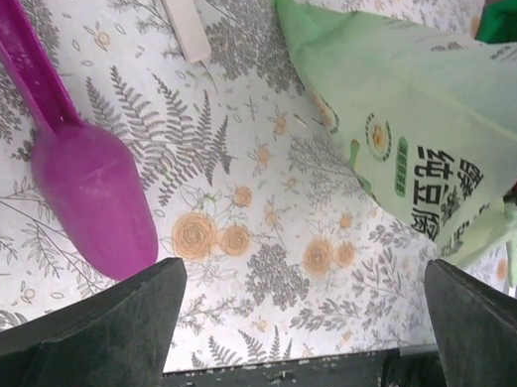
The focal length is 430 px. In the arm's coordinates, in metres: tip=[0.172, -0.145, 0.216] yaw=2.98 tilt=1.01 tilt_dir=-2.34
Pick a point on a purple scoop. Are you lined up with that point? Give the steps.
Purple scoop: at (85, 176)
Where the gripper would land, going straight down: (124, 221)
Gap right in the picture ≈ -0.026 m
Gap up in the picture ≈ 0.030 m
Picture right, in the arm's axes = (cos(yaw), sin(yaw)) = (cos(2.98), sin(2.98)) = (-0.987, 0.161)
Picture up, in the arm's axes = (-sin(yaw), cos(yaw)) = (-0.161, -0.987)
Move = gap right × picture right + gap up × picture up = -0.026 × (-0.987, 0.161) + 0.030 × (-0.161, -0.987) = (0.021, -0.034) m
Goal = tip + move = (0.172, -0.145) + (0.021, -0.034) = (0.193, -0.179) m
Length of the move = √(0.021² + (-0.034)²) = 0.040 m
Lined up (within 0.02 m)? 0.040 ≥ 0.02, so no
